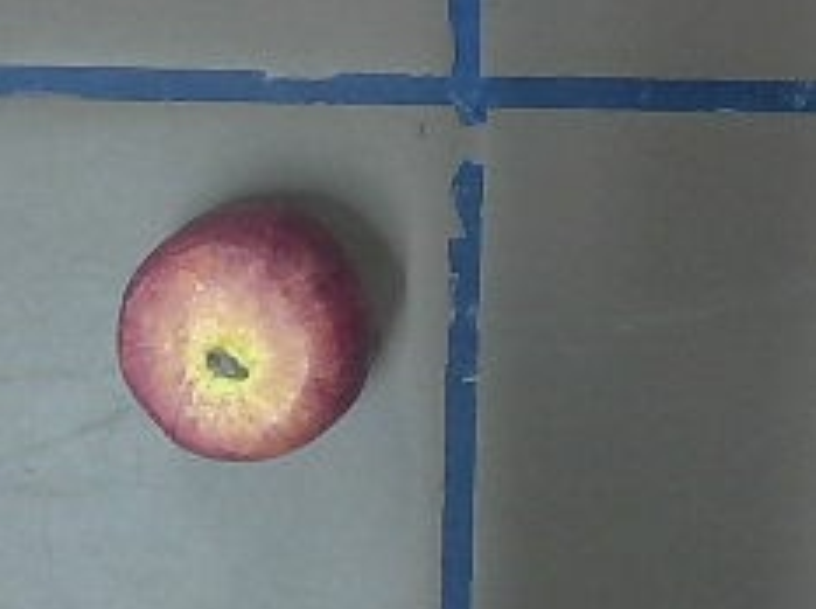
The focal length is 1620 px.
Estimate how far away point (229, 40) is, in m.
0.50
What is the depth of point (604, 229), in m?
0.51
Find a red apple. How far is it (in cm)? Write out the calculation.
Position in the image: (243, 327)
Endpoints: (148, 408), (347, 259)
Apparent size = √((347 − 148)² + (408 − 259)²) = 249 px
True size ≈ 7.1 cm
Depth = focal length × true size ÷ apparent size = 1620 × 7.1 ÷ 249 = 46.2 cm
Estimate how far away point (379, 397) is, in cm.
51.7
